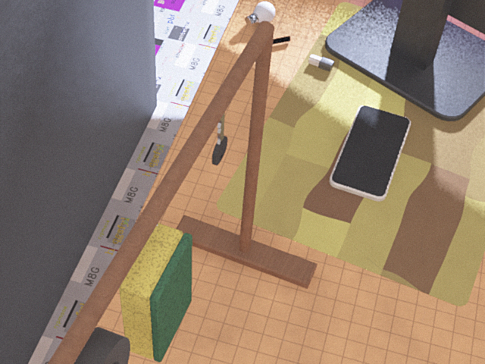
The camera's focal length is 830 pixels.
### Find the distance between point column 286, row 111 and the camera.
[a] 0.275 meters
[b] 1.062 meters
[c] 0.540 meters
[d] 2.089 meters
[b]

### Depth reading at the plug located at column 321, row 62?
[a] 0.510 meters
[b] 1.108 meters
[b]

### Find the distance between the key located at column 220, row 144 and the camera.
[a] 2.819 meters
[b] 1.346 meters
[c] 0.643 meters
[c]

### Please determine how far apart point column 175, row 161 and point column 118, row 327 are.
[a] 1.233 meters
[b] 0.646 meters
[c] 0.178 meters
[d] 0.339 meters
[d]

### Give me the depth of the bulb located at column 261, row 14.
[a] 0.643 meters
[b] 2.053 meters
[c] 1.149 meters
[c]

### is point column 118, row 327 closer than 0.54 meters to the camera
[a] No
[b] Yes
[a]

